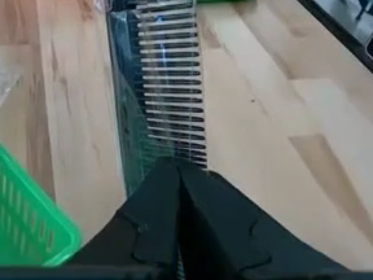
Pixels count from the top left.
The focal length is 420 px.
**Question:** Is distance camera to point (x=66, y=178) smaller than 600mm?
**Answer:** yes

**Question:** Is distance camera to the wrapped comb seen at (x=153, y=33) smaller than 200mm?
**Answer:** yes

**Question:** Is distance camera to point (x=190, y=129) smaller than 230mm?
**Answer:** yes

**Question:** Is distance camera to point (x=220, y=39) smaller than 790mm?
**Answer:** yes

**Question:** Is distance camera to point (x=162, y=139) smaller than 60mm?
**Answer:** no

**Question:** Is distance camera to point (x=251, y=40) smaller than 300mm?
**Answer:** no

